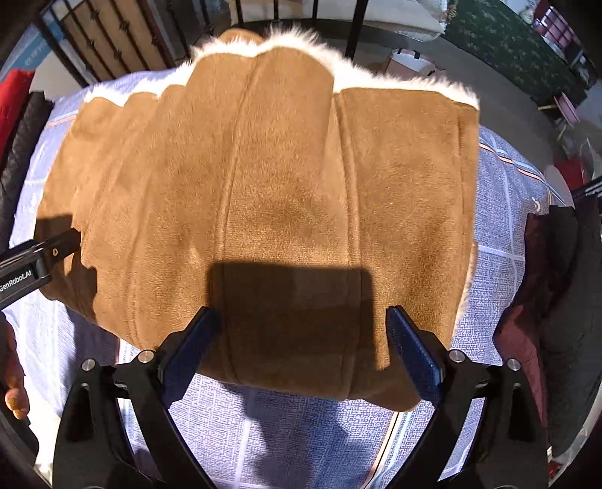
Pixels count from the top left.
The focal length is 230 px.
Prompt: Camera-to-point at (146, 314) range?
A: 251 mm
B: 127 mm
Response: B

Prompt: What distance separates the point at (161, 259) from the camera?
A: 133 mm
B: 225 mm
Response: A

Prompt: How much distance lies between the point at (175, 173) and the folded tan suede coat at pixel (271, 196), point to point?
A: 77 mm
B: 168 mm
C: 365 mm
D: 793 mm
Response: A

